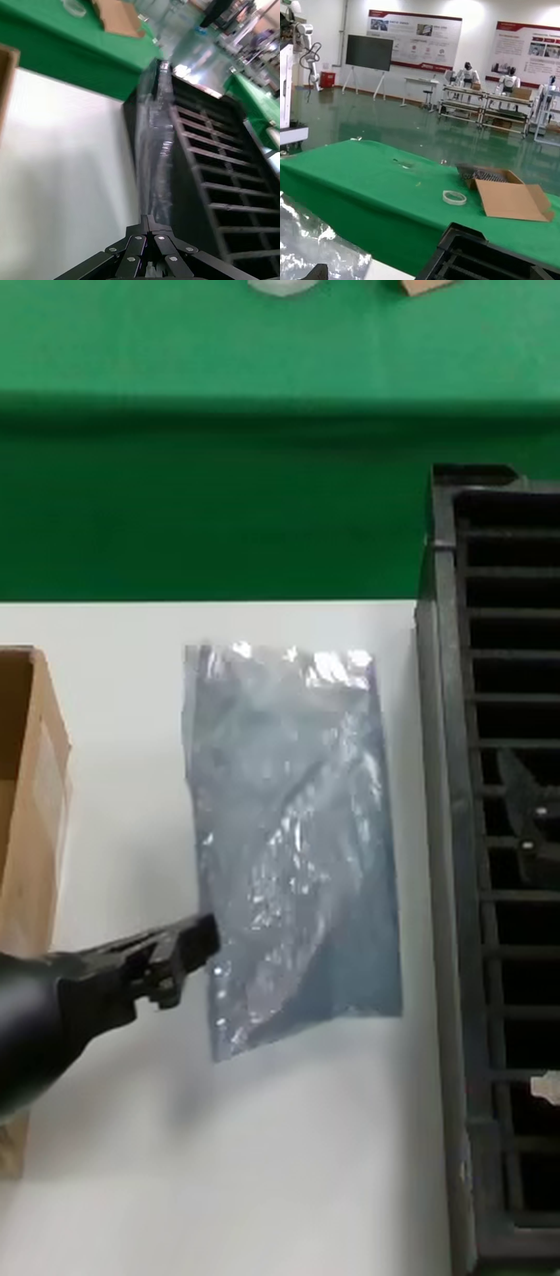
What is the true 3D distance from the spot at pixel x=393, y=109 to the spot at pixel x=448, y=233?
=> 6.53 meters
Checking: how far is the spot at pixel x=380, y=8 from the spot at pixel x=494, y=50?
=> 3.22 meters
So how far away from us is the spot at pixel x=393, y=109 in this picture?
=> 6.93 meters
How far away does the spot at pixel x=419, y=29 sit from the point where this was shot?
=> 7.34 meters
From the camera's point of view, is the spot at pixel x=458, y=114 or the spot at pixel x=438, y=151 farther away?
=> the spot at pixel x=458, y=114
How much distance separates the camera from the spot at pixel x=380, y=8?
=> 7.57 meters
In this picture, how far from the camera is the spot at pixel x=448, y=233?
=> 0.50 meters
